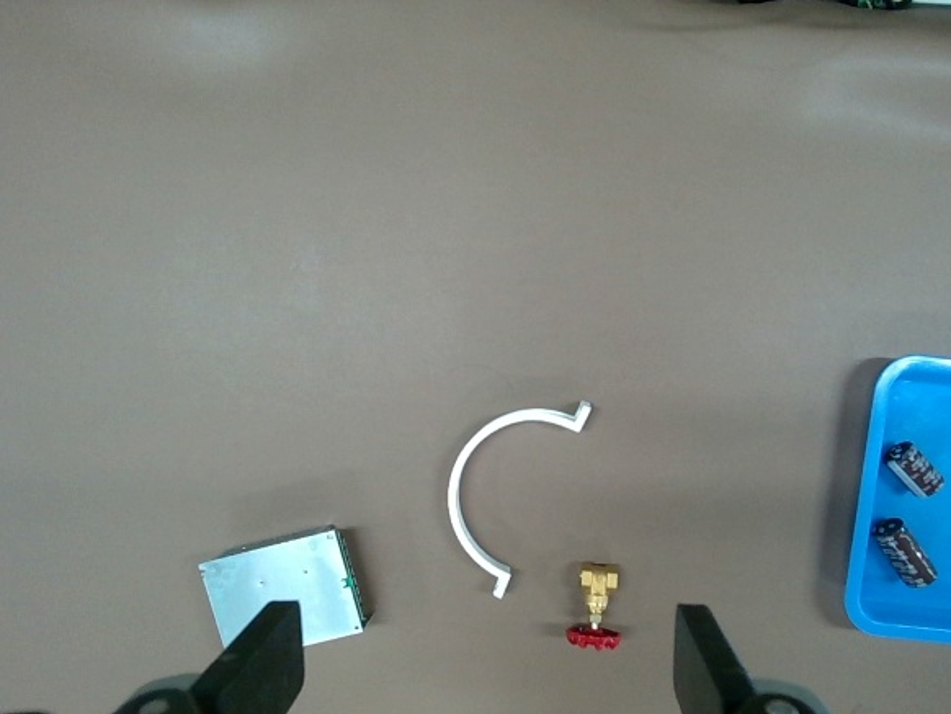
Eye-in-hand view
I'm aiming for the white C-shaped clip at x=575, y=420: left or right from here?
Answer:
Right!
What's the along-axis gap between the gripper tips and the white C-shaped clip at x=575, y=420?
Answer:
41.7 cm along the approach axis.
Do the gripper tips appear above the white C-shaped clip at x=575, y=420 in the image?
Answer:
No.
